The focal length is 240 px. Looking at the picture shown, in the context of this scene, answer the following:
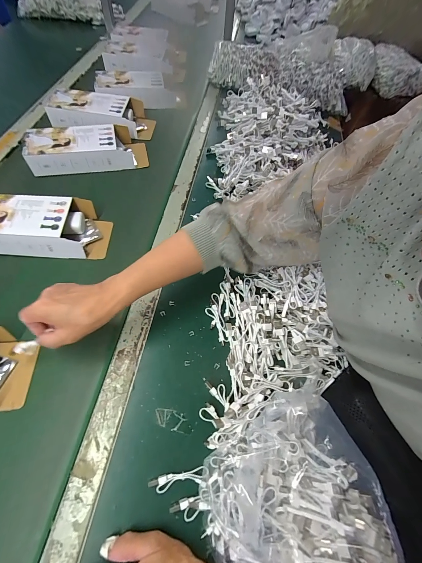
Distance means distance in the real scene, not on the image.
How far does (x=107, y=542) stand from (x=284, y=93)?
83.1 centimetres

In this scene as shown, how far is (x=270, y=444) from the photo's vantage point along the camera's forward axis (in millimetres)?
305

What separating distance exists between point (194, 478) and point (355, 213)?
35.8cm

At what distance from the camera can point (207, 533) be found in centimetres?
27.7

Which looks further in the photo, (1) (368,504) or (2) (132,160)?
(2) (132,160)

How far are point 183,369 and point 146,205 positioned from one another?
48.4 cm

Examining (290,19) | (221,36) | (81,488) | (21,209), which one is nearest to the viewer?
(81,488)

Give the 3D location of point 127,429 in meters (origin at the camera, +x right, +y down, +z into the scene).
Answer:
(-0.112, 0.201, 0.328)

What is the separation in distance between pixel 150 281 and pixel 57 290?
0.116m

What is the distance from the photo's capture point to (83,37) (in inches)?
39.17

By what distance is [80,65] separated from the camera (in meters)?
0.791

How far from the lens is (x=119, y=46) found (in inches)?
30.17

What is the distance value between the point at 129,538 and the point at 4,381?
265mm

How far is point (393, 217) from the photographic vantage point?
21.4cm

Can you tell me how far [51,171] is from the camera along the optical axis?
1.796 feet

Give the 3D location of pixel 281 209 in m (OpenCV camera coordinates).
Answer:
(0.083, -0.084, 0.288)

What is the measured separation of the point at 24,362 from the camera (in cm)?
36.4

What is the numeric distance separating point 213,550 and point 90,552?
0.137 m

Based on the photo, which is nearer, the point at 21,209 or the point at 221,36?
the point at 21,209

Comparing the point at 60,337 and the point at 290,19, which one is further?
the point at 290,19

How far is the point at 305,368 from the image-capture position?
371 mm

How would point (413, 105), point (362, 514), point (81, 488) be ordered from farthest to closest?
point (81, 488)
point (362, 514)
point (413, 105)

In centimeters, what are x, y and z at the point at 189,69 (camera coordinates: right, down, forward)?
(-7.4, -72.8, 84.1)
